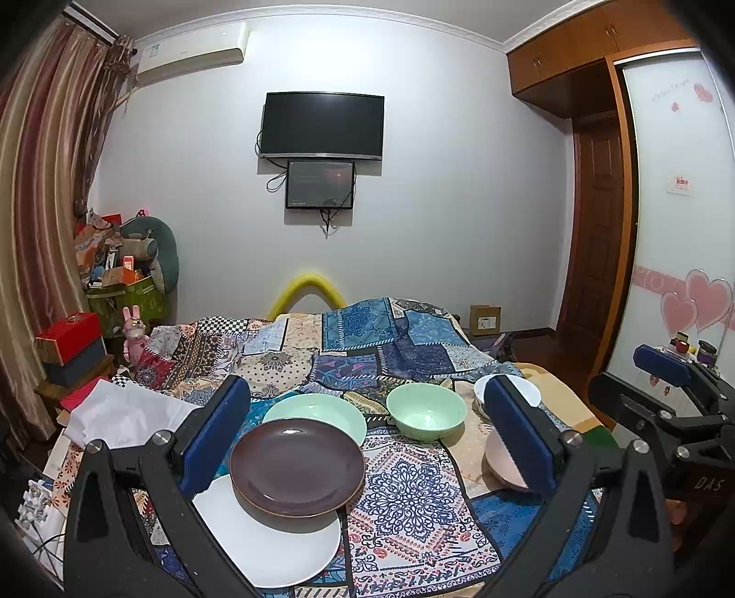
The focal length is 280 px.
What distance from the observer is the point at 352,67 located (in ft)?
4.611

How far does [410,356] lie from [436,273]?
123.0cm

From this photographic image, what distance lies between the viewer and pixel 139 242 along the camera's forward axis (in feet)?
4.206

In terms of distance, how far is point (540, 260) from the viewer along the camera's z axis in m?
2.047

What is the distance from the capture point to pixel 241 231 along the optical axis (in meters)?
1.589

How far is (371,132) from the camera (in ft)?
4.921

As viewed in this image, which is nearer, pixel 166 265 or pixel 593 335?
pixel 166 265

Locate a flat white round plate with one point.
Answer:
[271, 548]

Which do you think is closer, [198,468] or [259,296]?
[198,468]

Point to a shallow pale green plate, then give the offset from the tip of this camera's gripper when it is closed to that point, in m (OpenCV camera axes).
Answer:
(331, 410), offset (-0.072, 0.184, 0.385)

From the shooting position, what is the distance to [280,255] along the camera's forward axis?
167.9cm

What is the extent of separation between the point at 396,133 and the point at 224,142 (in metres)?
1.098

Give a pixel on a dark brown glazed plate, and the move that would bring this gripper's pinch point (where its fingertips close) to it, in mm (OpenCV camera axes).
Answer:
(296,465), offset (-106, 213, 225)

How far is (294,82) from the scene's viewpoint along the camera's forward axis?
4.518 ft

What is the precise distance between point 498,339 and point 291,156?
1694 mm

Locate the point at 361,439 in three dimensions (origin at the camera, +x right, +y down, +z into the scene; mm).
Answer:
(-13, 241, 439)

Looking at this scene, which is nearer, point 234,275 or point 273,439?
point 273,439

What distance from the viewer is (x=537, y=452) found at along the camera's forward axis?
0.066m

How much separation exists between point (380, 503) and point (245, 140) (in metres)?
1.853

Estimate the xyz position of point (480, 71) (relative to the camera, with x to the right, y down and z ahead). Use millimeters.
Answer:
(854, -1727, 1521)
